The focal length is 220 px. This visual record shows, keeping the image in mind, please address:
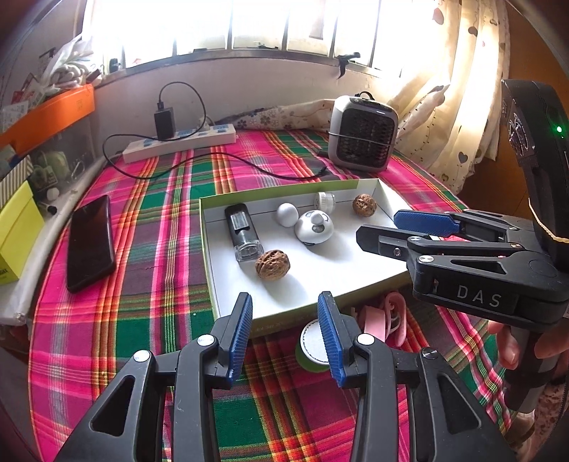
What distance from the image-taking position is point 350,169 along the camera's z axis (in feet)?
1.244

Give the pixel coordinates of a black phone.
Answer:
(90, 242)

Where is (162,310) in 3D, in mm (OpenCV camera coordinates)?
(-106, 68, 160)

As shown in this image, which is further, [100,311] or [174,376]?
[100,311]

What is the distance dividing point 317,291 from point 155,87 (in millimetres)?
571

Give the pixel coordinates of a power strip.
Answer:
(177,142)

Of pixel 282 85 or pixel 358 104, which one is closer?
pixel 358 104

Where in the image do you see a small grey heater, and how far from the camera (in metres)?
(363,133), 0.329 metres

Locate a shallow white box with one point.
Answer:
[213,263]

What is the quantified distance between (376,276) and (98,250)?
12.12 inches

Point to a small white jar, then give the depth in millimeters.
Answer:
(325,199), 249 millimeters

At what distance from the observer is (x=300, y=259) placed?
0.213m

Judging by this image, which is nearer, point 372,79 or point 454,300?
point 454,300

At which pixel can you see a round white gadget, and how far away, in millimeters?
(315,228), 221 millimeters

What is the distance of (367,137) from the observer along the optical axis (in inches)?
13.05

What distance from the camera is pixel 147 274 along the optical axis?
0.184 metres

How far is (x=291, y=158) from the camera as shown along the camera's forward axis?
38.3 cm

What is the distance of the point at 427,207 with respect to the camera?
0.320m

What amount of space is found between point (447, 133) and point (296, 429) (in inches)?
34.96

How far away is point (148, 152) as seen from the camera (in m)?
0.373

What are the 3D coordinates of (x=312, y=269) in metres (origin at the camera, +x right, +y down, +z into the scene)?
(0.026, 0.036, 0.206)

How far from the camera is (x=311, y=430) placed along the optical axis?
0.335 ft

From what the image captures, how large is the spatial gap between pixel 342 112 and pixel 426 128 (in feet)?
1.869
